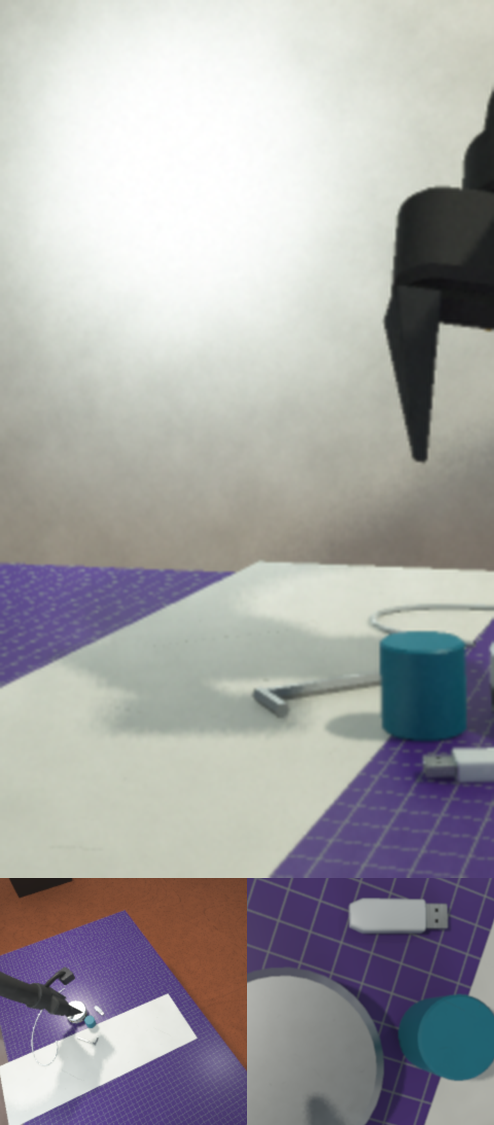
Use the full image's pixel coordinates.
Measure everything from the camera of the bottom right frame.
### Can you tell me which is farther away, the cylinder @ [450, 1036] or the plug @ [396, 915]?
plug

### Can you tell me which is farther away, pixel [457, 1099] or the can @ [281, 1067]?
pixel [457, 1099]

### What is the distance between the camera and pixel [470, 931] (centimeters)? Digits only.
24.1

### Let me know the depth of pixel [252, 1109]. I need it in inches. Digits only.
7.3

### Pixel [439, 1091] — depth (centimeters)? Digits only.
23.5

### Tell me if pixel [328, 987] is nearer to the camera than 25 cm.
yes

